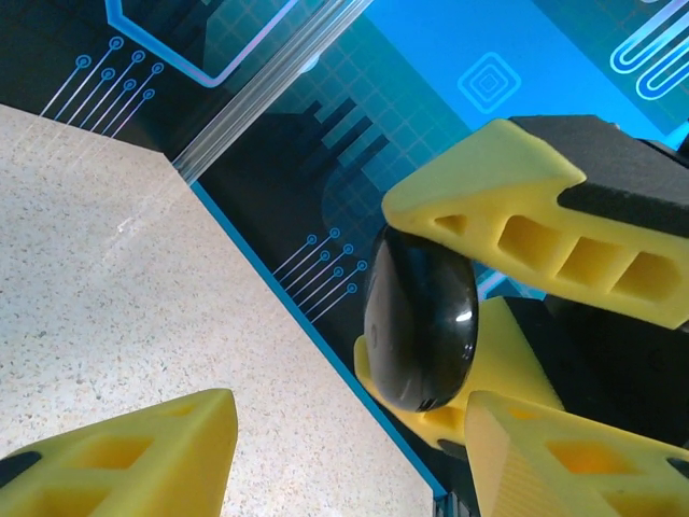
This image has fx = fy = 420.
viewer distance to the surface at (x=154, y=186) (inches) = 24
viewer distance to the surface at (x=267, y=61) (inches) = 28
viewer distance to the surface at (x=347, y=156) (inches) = 28
